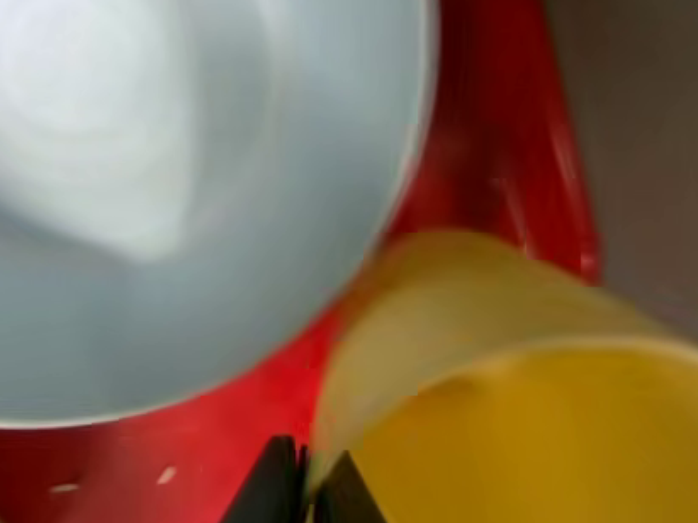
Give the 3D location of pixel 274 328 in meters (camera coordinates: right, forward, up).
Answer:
(-0.015, 0.106, -0.013)

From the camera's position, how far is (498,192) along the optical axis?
0.557 feet

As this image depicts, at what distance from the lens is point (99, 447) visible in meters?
0.152

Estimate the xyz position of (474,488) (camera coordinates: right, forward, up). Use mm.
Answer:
(29, 130, -53)

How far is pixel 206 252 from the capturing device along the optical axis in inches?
4.99

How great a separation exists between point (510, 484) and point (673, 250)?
79mm

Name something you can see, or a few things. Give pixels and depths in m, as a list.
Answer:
- small yellow cup [562, 454]: 0.119 m

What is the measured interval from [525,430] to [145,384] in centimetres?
8.5

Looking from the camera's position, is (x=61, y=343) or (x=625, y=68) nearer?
(x=61, y=343)

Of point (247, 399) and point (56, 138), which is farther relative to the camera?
point (247, 399)

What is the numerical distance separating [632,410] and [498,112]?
0.285 feet

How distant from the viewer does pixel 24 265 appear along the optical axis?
0.120 metres

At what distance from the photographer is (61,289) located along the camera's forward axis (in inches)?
4.73

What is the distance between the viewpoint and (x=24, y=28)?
4.26 inches

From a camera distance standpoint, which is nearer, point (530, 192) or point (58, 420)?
point (58, 420)

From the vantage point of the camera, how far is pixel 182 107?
125 millimetres

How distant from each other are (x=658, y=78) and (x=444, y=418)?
0.311 feet

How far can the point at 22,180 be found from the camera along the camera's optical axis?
0.119 metres
